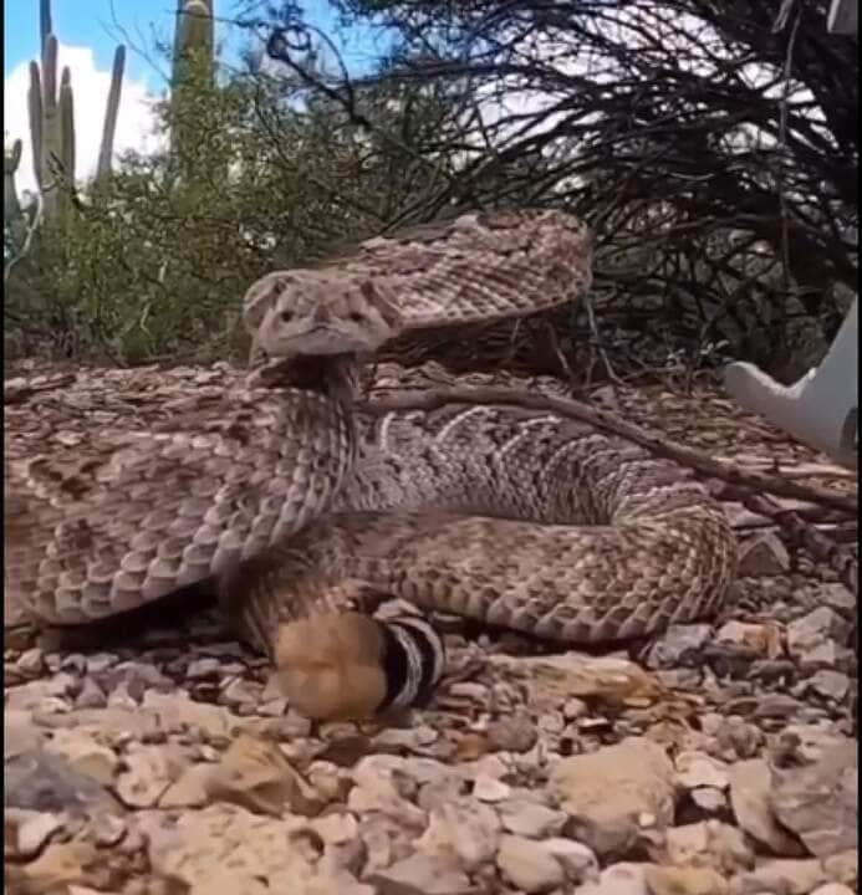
<question>I'd like the distance from the camera to the dead wood stick at (618, 429). (Unit: millimeters) Roughly is fine. Format: JSON</question>
<answer>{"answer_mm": 1011}</answer>
